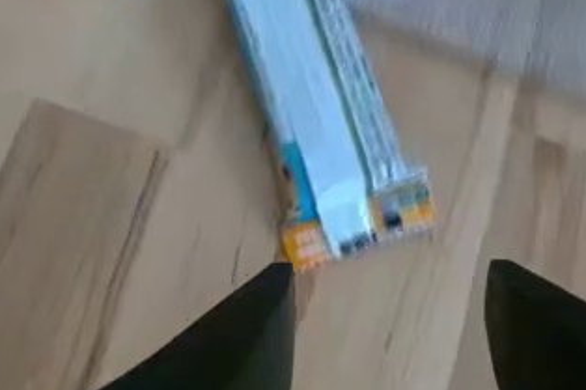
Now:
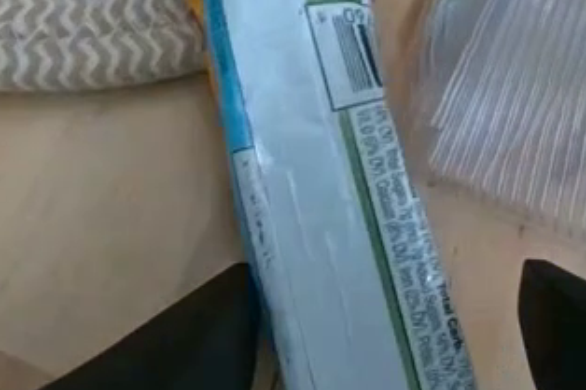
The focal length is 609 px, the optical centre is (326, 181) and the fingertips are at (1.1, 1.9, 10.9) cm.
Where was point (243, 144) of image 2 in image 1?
out of view
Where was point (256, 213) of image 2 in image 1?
[246, 18]
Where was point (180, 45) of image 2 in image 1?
out of view
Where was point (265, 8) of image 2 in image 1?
out of view
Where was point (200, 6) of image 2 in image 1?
out of view
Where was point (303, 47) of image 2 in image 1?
out of view
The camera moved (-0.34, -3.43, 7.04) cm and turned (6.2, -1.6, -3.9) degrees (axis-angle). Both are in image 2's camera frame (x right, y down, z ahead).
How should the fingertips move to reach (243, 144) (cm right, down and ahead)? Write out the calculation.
Same point in image 1: out of view, so can't triangulate
Depth by eye ≈ 10.4 cm
Right of the camera = (x − centre x) × depth / focal length = (243 − 326) × 10.4 / 609 = -1.4 cm
Down from the camera = (y − centre y) × depth / focal length = (144 − 181) × 10.4 / 609 = -0.6 cm
Offset = (right, down, depth) − fingertips = (-1.4, -0.6, 10.4) − (1.1, 1.9, 10.9) = (-2.5, -2.5, -0.5) cm
Between the fingers? no
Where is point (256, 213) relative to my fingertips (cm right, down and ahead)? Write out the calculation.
Same point in image 1: (246, 18)
Lens distortion: small
Corrected for the turn = (246, 18) rotated by (-6.2, 1.6, 3.9) degrees = (274, 83)
Parallax in y = 83 − 213 = -130 px
Pixels from centre = 83 − 181 = -98 px
Depth = (focal length × move down − pixels from centre × move ahead) / parallax = (609 × (-3.43) − (-98) × 7.04) / (-130) = (-2088.87 − (-689.92)) / (-130) = -1398.95 / (-130) = 10.8 cm
Right of the camera = (x − centre x) × depth / focal length = (256 − 326) × 10.8 / 609 = -1.2 cm
Down from the camera = (y − centre y) × depth / focal length = (213 − 181) × 10.8 / 609 = 0.6 cm
Offset = (right, down, depth) − fingertips = (-1.2, 0.6, 10.8) − (1.1, 1.9, 10.9) = (-2.3, -1.3, -0.1) cm
Between the fingers? maybe
